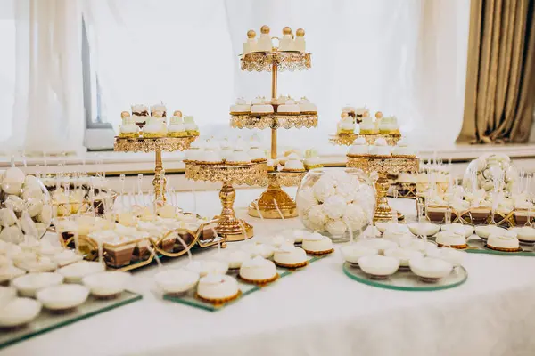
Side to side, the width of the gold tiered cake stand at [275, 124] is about 0.24 m.
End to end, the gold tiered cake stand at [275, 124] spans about 0.48 m.
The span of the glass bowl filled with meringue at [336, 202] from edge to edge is 0.19 m.
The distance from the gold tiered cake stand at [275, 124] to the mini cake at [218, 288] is 0.78 m.
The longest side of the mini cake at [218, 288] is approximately 0.08 m.
